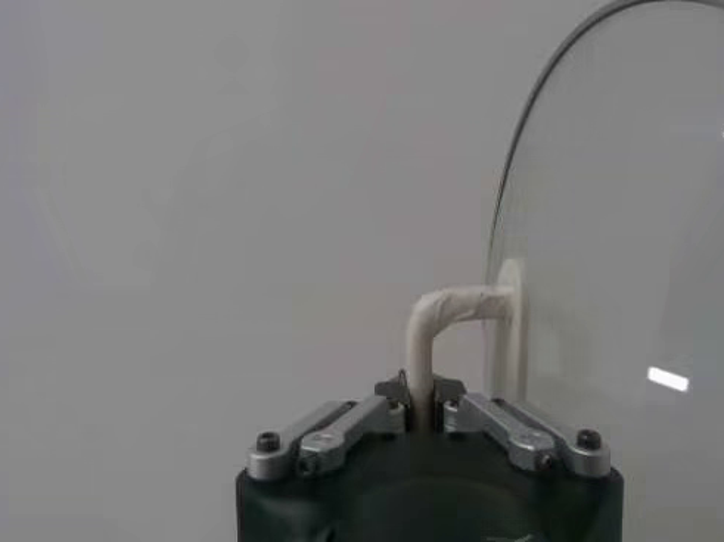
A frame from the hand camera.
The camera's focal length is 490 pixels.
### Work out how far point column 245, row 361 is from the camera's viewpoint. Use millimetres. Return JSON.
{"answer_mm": 554}

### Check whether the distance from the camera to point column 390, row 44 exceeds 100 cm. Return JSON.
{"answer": false}

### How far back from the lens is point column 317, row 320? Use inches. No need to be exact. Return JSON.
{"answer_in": 21}

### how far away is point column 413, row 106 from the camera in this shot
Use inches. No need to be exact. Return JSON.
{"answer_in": 19}

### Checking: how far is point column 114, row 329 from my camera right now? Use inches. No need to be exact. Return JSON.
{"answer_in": 22}

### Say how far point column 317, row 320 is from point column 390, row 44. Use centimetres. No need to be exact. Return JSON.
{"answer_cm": 30}

